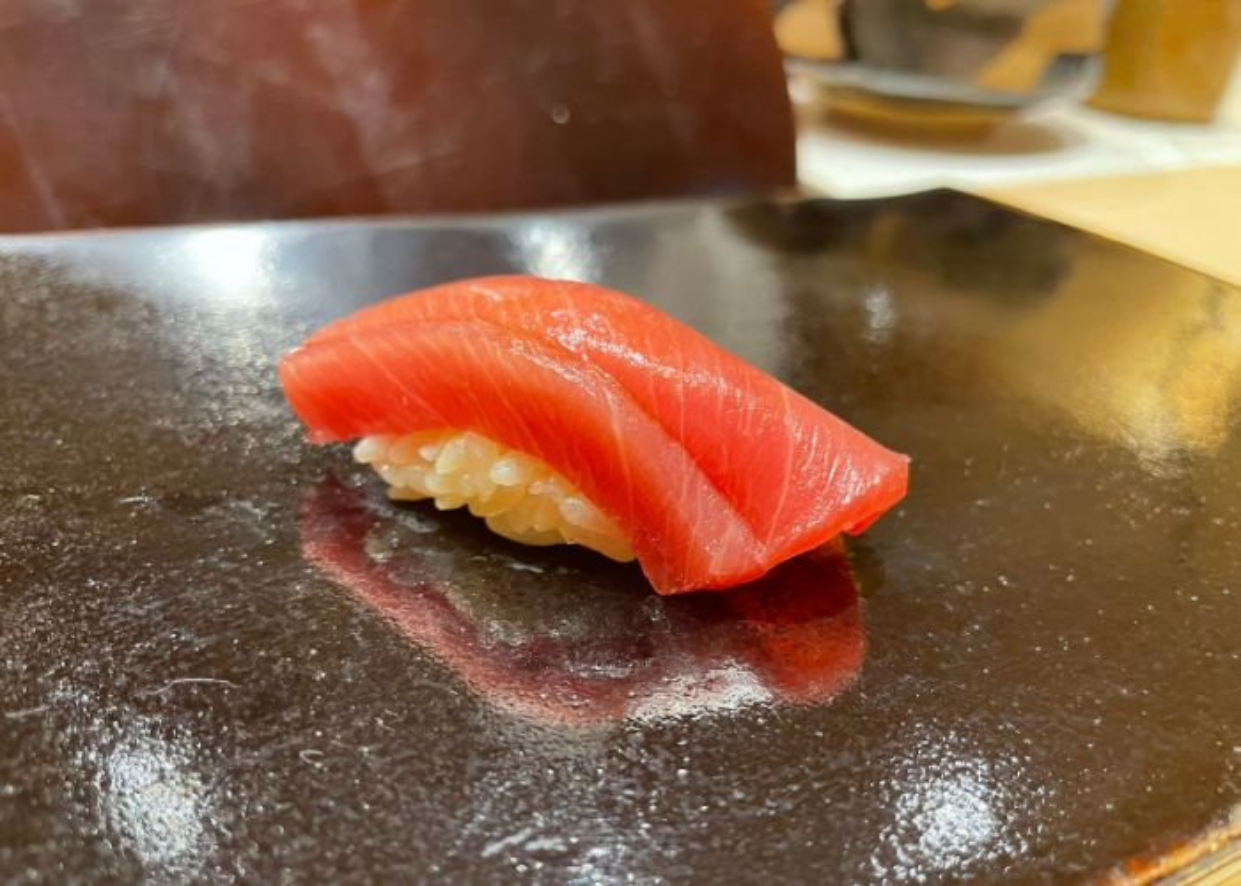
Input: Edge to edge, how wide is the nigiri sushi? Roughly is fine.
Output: It's about 1 inch across.
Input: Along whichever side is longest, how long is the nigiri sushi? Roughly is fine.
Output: Approximately 3 inches.
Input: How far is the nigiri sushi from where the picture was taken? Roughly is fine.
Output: 7 inches.
